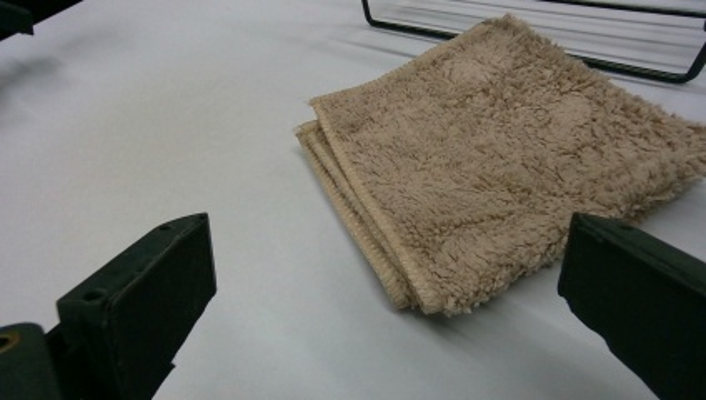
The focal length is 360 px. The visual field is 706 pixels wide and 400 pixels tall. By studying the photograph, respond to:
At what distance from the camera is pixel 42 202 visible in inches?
9.05

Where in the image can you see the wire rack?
[605, 65]

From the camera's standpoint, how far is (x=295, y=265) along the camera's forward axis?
0.156m

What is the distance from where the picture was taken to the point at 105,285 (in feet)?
0.199

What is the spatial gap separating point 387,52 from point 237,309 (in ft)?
0.622

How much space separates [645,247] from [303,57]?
9.77 inches

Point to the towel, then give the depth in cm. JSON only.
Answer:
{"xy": [508, 157], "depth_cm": 15.1}

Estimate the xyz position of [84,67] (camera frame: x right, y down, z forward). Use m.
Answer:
(-0.272, -0.134, 0.364)

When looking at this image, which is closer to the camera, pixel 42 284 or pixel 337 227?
pixel 337 227

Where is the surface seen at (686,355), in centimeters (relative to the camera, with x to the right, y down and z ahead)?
(5.6, 2.6, 6.1)

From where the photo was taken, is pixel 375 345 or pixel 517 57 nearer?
pixel 375 345

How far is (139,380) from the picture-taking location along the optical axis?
64 millimetres

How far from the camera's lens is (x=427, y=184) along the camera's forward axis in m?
0.152

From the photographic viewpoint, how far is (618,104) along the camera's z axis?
15.1 centimetres

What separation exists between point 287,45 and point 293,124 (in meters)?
0.103

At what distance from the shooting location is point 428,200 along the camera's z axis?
0.476 ft

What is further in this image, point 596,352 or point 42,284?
point 42,284

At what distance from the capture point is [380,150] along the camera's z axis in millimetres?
169

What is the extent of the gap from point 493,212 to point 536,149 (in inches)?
1.46
